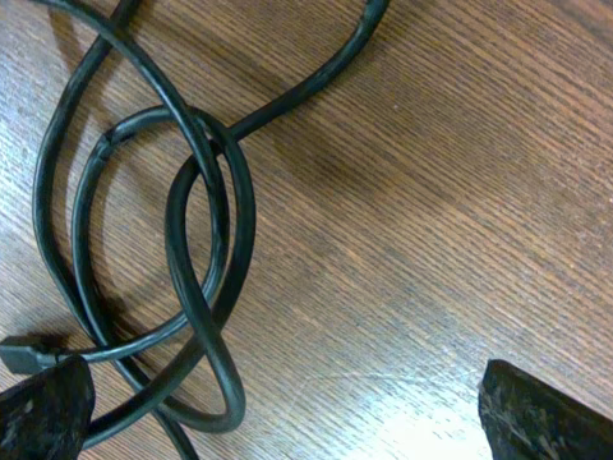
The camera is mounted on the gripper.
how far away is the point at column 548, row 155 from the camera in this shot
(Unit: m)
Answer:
I'd estimate 0.142 m.
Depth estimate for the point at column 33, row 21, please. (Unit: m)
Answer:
It's about 0.149 m away.
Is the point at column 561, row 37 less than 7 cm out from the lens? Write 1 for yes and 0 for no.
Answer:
0
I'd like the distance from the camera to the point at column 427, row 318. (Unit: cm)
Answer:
The camera is 15.1 cm from the point at column 427, row 318.
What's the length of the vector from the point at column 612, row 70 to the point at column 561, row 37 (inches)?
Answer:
I get 0.8 in.
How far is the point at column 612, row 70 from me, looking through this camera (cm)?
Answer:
I'd estimate 13.8 cm.
